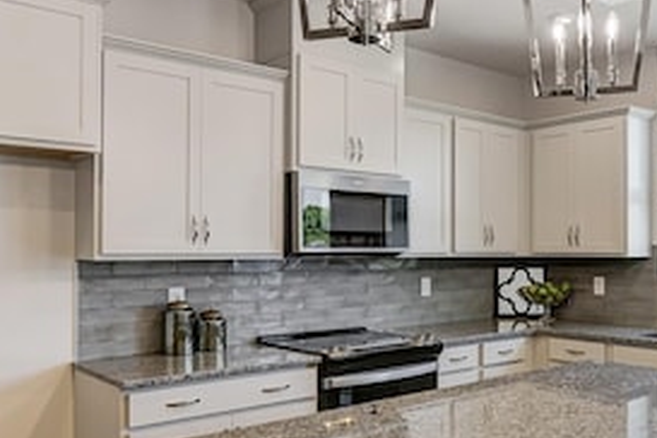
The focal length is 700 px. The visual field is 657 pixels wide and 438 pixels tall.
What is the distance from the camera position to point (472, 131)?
15.1 feet

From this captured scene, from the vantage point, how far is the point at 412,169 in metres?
4.31

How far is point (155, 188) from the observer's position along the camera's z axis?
3297 millimetres

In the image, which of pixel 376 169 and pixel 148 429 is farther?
pixel 376 169

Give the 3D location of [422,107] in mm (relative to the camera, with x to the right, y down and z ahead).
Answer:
(601, -689, 4339)

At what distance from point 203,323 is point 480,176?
2109mm

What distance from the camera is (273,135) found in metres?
3.64

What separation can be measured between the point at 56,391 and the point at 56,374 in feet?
0.25

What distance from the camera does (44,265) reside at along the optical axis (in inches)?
131

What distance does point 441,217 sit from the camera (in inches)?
174

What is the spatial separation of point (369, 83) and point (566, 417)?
2.44 metres

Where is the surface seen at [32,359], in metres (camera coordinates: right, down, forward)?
(-1.27, 0.63, 3.26)

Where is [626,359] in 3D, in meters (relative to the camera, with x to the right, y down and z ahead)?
(1.72, 0.81, 3.81)

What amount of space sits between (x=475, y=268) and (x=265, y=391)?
2.28 m

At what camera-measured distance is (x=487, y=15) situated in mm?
4000

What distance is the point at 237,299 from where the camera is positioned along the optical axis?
380 cm

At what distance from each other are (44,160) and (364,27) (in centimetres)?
224

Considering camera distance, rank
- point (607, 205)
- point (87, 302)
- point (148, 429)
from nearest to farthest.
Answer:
1. point (148, 429)
2. point (87, 302)
3. point (607, 205)

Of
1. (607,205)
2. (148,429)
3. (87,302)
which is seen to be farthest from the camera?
(607,205)

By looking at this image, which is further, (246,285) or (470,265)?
(470,265)

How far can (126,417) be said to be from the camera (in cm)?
284

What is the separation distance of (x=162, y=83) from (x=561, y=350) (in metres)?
2.77

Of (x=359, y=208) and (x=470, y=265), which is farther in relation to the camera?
(x=470, y=265)
